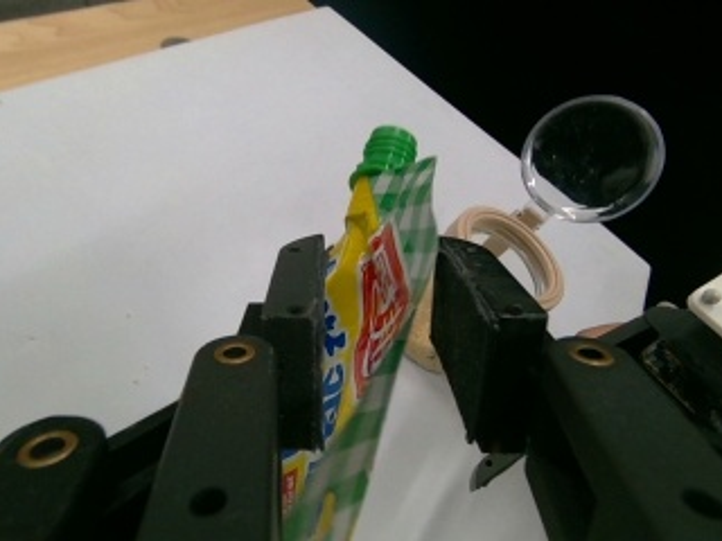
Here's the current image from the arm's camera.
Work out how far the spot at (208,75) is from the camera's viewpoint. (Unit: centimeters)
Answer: 42.9 centimeters
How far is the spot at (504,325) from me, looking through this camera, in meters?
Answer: 0.077 meters
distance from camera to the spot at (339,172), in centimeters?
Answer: 43.3 centimeters
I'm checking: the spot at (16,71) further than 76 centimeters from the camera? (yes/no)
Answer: no
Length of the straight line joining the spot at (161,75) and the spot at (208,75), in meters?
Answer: 0.044 meters
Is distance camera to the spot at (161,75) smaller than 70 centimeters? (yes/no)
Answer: yes
